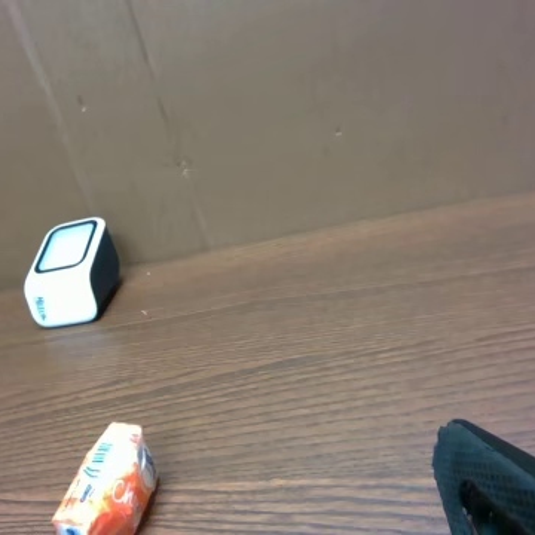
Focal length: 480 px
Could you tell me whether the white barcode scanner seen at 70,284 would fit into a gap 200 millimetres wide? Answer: yes
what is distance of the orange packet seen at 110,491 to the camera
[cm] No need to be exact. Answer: about 28 centimetres
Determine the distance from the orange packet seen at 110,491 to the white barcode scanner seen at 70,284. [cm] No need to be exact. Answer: about 31 centimetres
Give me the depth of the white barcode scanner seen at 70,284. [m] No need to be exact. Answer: about 0.55 metres
